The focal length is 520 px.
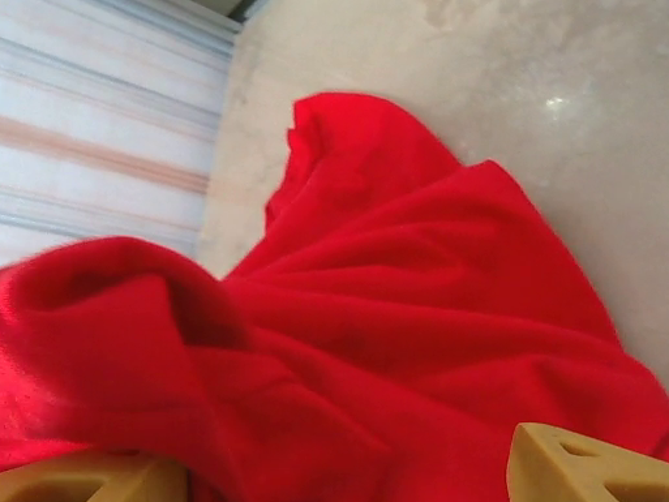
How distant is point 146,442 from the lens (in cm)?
7.3

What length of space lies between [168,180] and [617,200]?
27.26 inches

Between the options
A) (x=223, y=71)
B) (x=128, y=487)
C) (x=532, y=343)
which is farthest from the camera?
(x=223, y=71)

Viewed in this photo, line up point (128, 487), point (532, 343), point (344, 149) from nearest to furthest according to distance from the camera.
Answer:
point (128, 487) → point (532, 343) → point (344, 149)

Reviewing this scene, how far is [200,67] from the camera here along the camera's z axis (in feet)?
2.720

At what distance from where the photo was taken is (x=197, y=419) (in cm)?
7.6

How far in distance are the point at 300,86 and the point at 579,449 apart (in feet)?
1.731

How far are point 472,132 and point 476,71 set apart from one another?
42 mm

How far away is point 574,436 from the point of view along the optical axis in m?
0.083

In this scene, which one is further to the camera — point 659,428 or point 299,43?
point 299,43

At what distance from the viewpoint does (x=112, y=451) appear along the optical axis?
0.255 feet

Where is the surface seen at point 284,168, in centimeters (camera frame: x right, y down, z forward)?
(-5.2, -8.7, 55.1)

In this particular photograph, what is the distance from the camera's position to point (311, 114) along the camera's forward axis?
0.494m

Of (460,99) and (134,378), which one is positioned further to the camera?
(460,99)

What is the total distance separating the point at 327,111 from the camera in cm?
46.6

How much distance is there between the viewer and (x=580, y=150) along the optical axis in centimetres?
25.5

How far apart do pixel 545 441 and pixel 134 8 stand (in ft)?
2.812

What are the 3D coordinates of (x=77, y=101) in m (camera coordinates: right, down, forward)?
(-0.363, -0.212, 0.739)

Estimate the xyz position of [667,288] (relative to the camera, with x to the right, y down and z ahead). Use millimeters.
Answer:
(139, 16, 208)

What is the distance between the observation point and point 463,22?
351mm

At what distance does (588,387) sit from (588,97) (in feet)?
0.492

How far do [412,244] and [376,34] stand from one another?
0.863ft

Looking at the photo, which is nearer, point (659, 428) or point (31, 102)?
point (659, 428)
